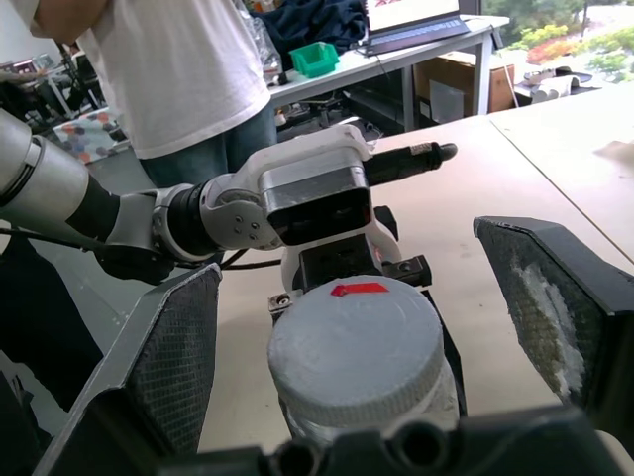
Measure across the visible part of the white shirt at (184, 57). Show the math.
Actual size ≈ 36.1 cm
Opposite edges: (104, 93), (247, 30)
Size in pixels = √((247 − 104)² + (93 − 30)²) = 156 px
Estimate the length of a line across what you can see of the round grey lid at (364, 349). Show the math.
Actual size ≈ 4.1 cm
Opposite edges: (268, 360), (441, 341)
Size in pixels = √((441 − 268)² + (360 − 341)²) = 174 px
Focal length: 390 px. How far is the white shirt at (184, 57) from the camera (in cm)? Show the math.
Distance = focal length × actual size ÷ size in pixels = 390 × 36.1 ÷ 156 = 90.2 cm
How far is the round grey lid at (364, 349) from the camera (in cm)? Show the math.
Distance = focal length × actual size ÷ size in pixels = 390 × 4.1 ÷ 174 = 9.2 cm
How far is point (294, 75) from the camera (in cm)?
121.6
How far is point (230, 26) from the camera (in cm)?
90.1
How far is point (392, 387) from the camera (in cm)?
8.0
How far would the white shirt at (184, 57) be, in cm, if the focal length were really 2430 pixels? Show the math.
Distance = focal length × actual size ÷ size in pixels = 2430 × 36.1 ÷ 156 = 562.3 cm
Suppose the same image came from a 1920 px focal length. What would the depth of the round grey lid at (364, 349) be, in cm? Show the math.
Distance = focal length × actual size ÷ size in pixels = 1920 × 4.1 ÷ 174 = 45.2 cm
